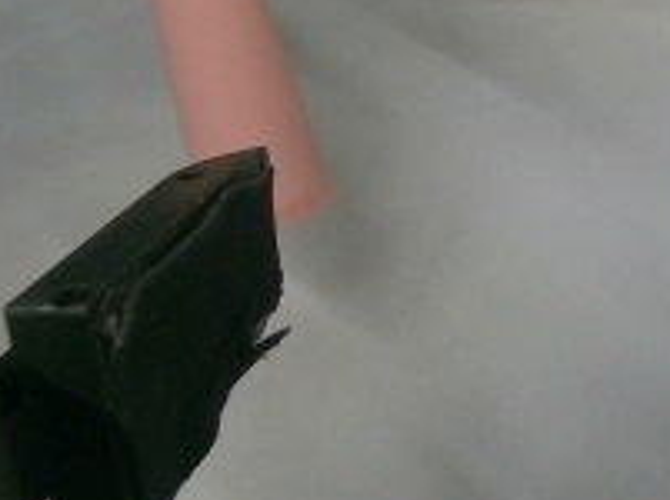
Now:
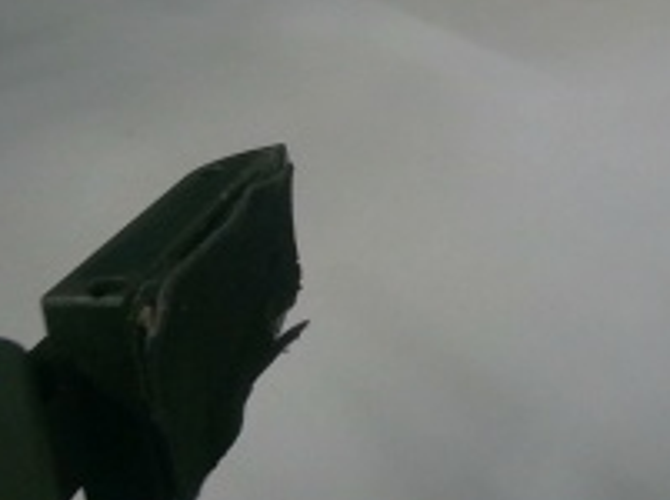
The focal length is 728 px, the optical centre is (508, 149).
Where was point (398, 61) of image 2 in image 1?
[392, 91]
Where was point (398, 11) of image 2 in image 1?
[392, 25]
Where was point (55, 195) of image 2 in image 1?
[16, 249]
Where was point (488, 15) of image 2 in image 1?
[490, 34]
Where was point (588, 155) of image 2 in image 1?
[600, 223]
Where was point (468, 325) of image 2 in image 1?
[471, 437]
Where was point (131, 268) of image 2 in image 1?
on the gripper
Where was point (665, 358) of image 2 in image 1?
out of view
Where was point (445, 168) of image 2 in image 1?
[444, 233]
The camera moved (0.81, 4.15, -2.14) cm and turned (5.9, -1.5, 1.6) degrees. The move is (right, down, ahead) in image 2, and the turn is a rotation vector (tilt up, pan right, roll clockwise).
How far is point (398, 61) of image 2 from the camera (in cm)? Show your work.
Match in image 1: (392, 91)
Lens distortion: small
With the camera's turn undone = (392, 91) rotated by (-5.9, 1.5, -1.6) degrees = (411, 169)
Shift in y = 169 - 61 = 108 px
Pixels from centre = 169 - 149 = 20 px
Depth = (focal length * move down - pixels from centre * move ahead) / shift = (728 * 4.15 - 20 * (-2.14)) / 108 = (3021.2 - (-42.8)) / 108 = 3064 / 108 = 28.4 cm
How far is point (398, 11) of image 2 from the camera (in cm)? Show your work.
Match in image 1: (392, 25)
Lens distortion: small
With the camera's turn undone = (392, 25) rotated by (-5.9, 1.5, -1.6) degrees = (410, 104)
Shift in y = 104 - 11 = 93 px
Pixels from centre = 104 - 149 = -45 px
Depth = (focal length * move down - pixels from centre * move ahead) / shift = (728 * 4.15 - (-45) * (-2.14)) / 93 = (3021.2 - 96.3) / 93 = 2924.9 / 93 = 31.5 cm
